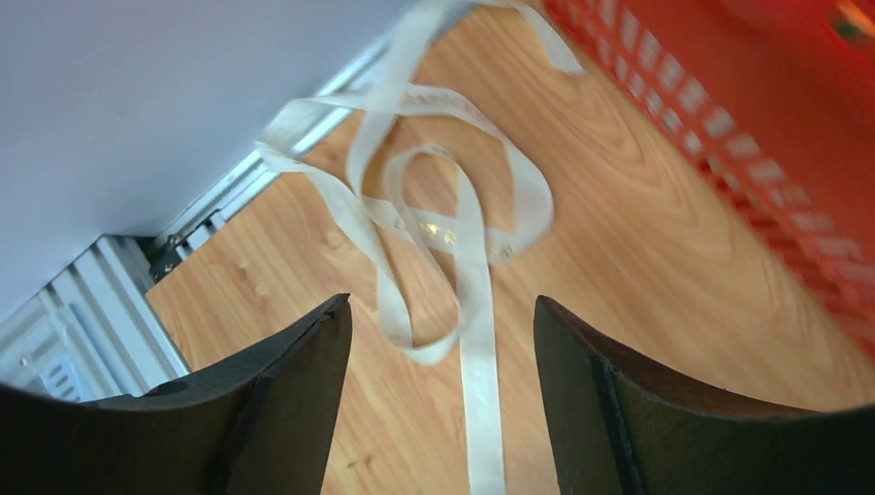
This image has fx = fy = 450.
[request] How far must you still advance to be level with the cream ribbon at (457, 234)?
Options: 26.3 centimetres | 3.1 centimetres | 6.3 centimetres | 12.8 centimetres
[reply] 12.8 centimetres
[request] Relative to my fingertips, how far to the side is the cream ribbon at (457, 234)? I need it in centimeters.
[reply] Right 0.9 centimetres
